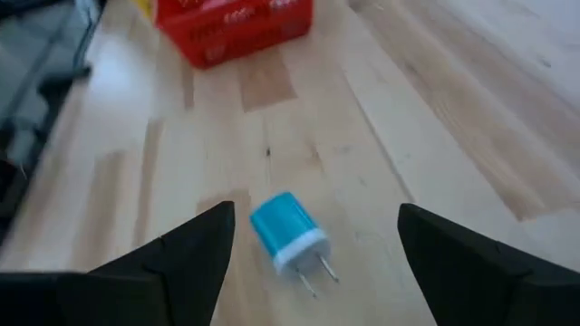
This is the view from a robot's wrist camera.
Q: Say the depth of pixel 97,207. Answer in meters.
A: 0.215
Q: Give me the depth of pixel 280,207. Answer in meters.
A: 0.153
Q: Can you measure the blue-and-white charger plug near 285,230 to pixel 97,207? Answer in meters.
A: 0.158
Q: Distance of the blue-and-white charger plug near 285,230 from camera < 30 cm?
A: Yep.
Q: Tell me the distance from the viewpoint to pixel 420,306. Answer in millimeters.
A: 140
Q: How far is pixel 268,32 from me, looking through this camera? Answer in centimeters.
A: 28.3
